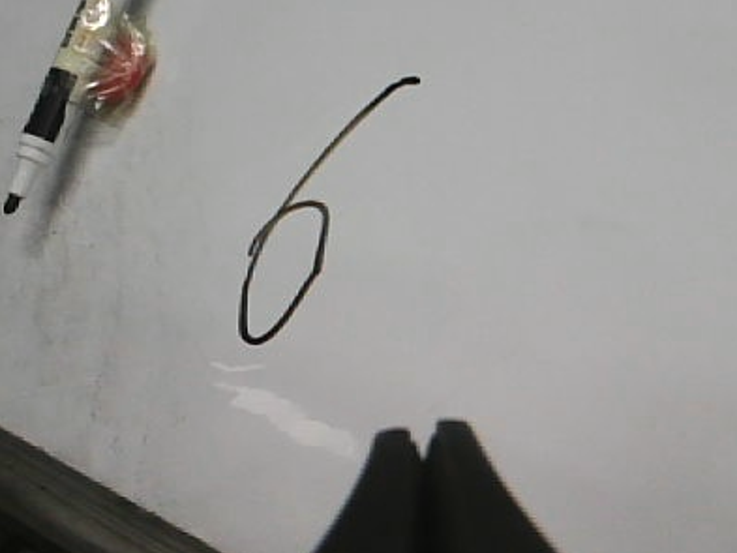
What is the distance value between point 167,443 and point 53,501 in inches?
1.90

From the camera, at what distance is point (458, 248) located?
0.28 meters

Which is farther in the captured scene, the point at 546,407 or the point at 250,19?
the point at 250,19

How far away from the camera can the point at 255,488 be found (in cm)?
29.7

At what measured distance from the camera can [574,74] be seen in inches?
11.08

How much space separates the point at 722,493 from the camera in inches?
8.96

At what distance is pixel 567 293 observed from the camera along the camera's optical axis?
0.26 meters

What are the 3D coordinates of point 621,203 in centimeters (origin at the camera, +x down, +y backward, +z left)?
(-2.1, -26.1, -7.3)

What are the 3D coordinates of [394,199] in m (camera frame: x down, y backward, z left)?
(-0.025, -0.302, -0.009)

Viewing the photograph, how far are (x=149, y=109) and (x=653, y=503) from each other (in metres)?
0.25

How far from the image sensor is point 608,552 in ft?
0.78

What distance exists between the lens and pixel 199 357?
324mm

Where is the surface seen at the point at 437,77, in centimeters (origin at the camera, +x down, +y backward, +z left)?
(-6.7, -30.8, -2.3)

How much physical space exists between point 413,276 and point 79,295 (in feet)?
0.47

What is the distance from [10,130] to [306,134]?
161mm

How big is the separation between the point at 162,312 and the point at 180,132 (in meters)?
0.07

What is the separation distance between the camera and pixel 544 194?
0.28 meters

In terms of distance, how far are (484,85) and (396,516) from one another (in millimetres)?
227

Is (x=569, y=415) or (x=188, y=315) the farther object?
(x=188, y=315)

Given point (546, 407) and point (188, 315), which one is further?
point (188, 315)

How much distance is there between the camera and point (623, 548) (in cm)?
23.6
